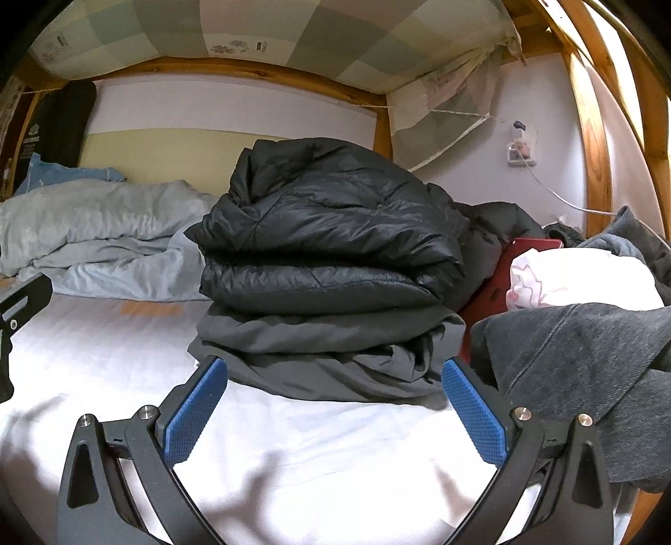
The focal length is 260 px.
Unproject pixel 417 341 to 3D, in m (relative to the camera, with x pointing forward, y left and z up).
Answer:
(0.226, -0.075, -0.053)

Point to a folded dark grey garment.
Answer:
(336, 343)

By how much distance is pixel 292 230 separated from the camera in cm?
20.3

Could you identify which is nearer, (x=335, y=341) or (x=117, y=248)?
(x=335, y=341)

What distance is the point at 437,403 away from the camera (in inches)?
8.60

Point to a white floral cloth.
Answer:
(578, 276)

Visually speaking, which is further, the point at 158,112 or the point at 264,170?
the point at 158,112

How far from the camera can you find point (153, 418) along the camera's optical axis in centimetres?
5.9

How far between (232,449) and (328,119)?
1257 millimetres

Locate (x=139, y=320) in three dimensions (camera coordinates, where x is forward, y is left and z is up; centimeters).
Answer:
(31.6, 30.8, -5.9)

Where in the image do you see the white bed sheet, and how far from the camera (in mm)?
(126, 368), 200 mm

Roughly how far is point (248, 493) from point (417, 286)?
0.627ft

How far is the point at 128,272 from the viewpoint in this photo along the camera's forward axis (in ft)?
1.28

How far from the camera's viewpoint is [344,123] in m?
1.07

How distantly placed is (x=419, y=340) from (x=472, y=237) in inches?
12.20

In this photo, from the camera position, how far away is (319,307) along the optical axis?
0.21m

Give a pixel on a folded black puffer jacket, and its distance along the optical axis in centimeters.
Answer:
(328, 234), 19.9 centimeters

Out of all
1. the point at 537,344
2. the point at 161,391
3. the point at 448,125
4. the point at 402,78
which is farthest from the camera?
the point at 402,78

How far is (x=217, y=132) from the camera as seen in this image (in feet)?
2.84

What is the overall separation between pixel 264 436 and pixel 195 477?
66mm

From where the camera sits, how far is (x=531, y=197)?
1.761 ft
